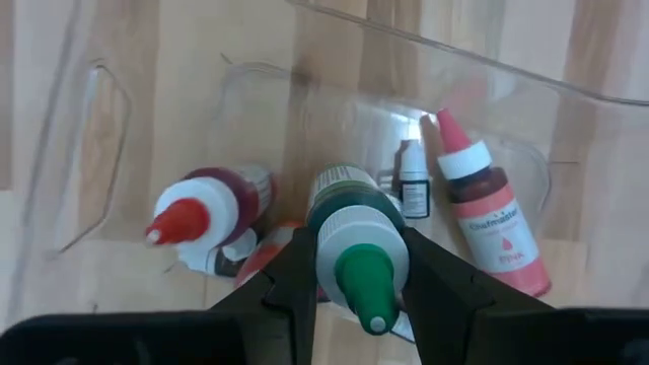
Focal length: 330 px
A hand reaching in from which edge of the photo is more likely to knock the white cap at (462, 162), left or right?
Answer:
Right.
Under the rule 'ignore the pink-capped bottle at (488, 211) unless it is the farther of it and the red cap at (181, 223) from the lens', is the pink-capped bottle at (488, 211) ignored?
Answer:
No.
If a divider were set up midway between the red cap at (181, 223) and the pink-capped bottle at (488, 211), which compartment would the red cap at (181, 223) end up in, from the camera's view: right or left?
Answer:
Left.
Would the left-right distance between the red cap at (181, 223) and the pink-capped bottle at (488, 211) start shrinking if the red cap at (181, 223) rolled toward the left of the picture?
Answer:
No.
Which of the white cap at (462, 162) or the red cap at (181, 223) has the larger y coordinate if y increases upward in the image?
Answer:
The white cap.
